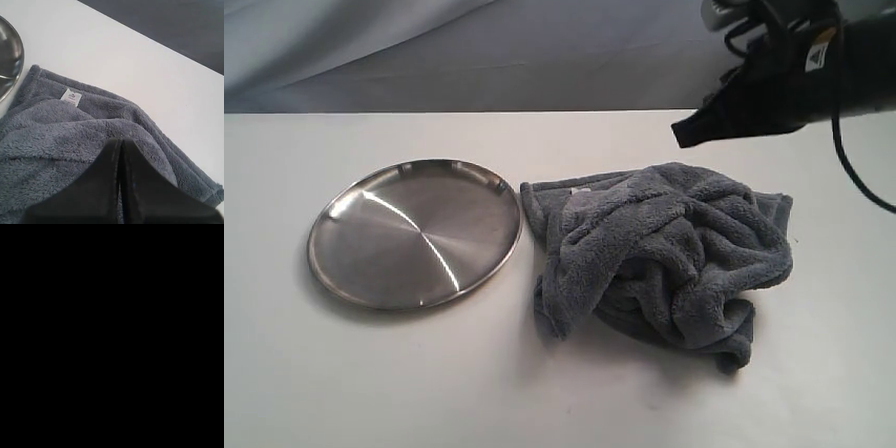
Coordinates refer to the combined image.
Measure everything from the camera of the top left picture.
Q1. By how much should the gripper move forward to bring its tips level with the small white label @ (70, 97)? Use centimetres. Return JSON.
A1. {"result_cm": 25.5}

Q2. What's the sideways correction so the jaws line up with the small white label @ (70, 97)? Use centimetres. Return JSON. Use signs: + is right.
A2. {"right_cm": -7.5}

